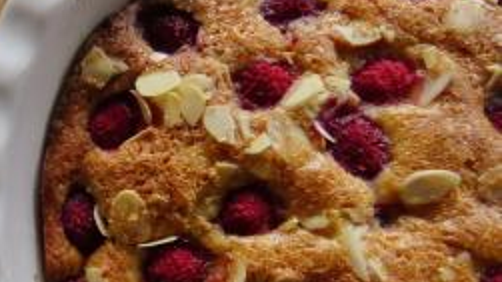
- What's the span of the red raspberry on cake located at [355, 141] along its longest direction (inches)? Tell me briefly.
- At its longest, the red raspberry on cake located at [355, 141] measures roughly 1.2 inches.
